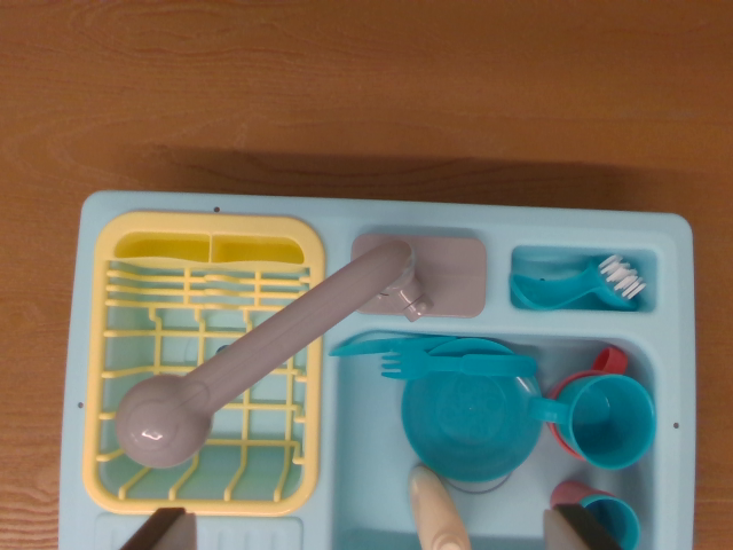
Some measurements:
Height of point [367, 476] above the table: 4.2 cm
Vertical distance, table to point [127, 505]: 11.2 cm
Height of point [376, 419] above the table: 4.4 cm
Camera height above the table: 54.4 cm
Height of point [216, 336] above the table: 4.9 cm
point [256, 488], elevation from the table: 8.7 cm
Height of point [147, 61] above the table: 0.0 cm
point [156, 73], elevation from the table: 0.0 cm
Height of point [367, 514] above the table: 4.1 cm
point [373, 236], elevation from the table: 10.8 cm
